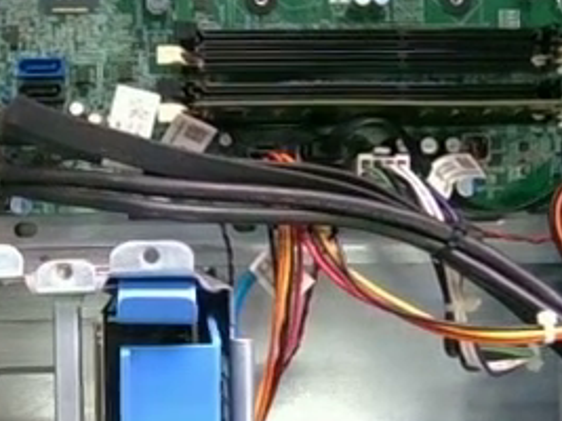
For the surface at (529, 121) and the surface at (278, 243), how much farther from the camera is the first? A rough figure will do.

7 centimeters.

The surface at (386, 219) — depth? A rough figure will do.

26 centimeters.

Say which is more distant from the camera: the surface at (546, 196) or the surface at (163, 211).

The surface at (546, 196).

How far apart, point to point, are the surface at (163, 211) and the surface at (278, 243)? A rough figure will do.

4 centimeters.

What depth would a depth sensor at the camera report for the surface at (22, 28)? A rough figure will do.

30 centimeters.

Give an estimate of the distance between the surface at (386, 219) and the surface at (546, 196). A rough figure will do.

10 centimeters.

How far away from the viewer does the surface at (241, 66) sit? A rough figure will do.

30 centimeters.

